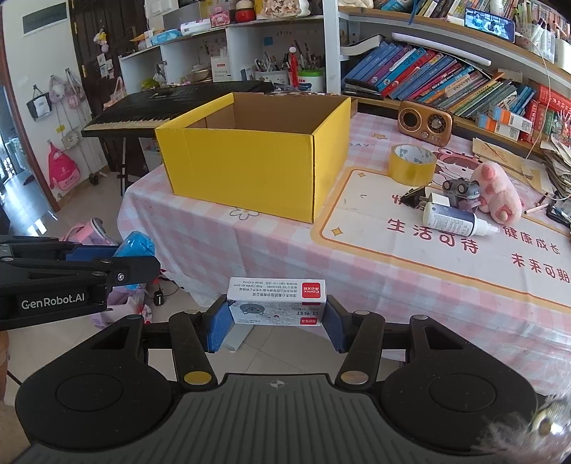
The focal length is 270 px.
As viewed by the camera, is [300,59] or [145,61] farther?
[145,61]

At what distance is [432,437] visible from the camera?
0.109 feet

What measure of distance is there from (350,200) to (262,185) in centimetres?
13.2

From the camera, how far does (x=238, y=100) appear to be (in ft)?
1.567

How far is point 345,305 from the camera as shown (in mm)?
322

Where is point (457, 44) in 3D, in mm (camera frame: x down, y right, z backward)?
(-597, 562, -510)

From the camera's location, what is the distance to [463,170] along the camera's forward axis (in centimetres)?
43.6

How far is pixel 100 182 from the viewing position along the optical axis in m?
2.153

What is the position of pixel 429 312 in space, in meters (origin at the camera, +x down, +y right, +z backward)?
(0.086, 0.175, -0.259)

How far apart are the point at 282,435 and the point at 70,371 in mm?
55

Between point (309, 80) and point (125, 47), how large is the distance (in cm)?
145.9

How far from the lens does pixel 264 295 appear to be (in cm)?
12.7

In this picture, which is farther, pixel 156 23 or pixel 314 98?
pixel 156 23

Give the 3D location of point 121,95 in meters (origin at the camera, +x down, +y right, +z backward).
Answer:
(-1.041, -1.128, -1.504)

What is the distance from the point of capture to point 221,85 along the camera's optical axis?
2.765 ft

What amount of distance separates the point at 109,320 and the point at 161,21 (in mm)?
1584

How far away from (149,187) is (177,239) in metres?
0.111

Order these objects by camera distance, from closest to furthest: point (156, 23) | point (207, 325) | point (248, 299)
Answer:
point (207, 325)
point (248, 299)
point (156, 23)

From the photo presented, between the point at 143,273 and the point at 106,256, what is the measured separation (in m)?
0.043

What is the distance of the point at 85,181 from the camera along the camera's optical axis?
2.091m

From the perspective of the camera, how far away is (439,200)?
0.316 meters

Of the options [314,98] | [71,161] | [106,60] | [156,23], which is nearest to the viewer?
[314,98]

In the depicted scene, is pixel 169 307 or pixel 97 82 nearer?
pixel 169 307
